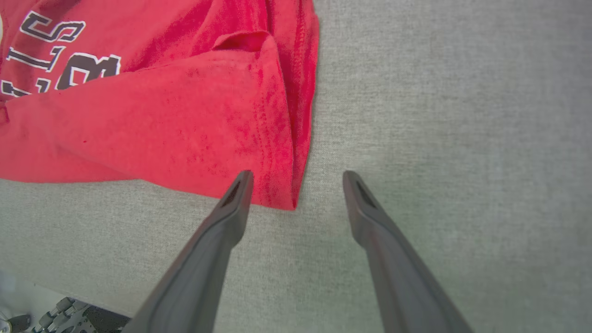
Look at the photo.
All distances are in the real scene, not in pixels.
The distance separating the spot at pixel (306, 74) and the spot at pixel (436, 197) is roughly 4.0 in.
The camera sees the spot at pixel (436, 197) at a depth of 4.8 in.
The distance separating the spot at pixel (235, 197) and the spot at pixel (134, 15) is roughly 7.8 in.
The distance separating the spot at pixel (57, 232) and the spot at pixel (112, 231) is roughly 2.4 in.
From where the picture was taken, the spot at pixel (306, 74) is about 5.5 in away.
